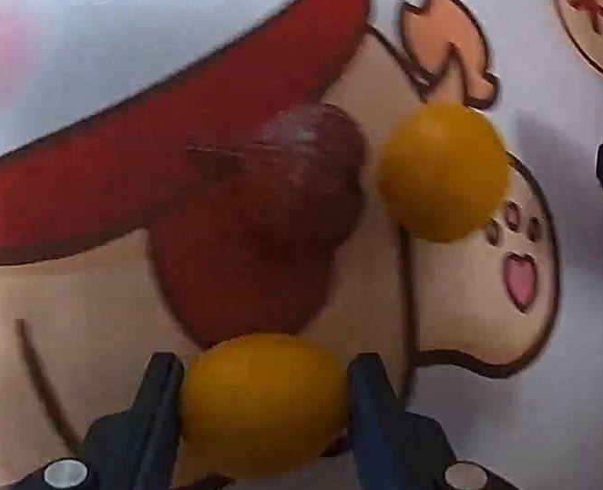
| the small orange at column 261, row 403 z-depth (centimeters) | 10 |
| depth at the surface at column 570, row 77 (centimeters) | 17 |
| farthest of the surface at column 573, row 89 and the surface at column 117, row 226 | surface at column 573, row 89 |
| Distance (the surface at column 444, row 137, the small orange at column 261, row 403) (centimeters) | 7 |
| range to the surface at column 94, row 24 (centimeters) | 13 |
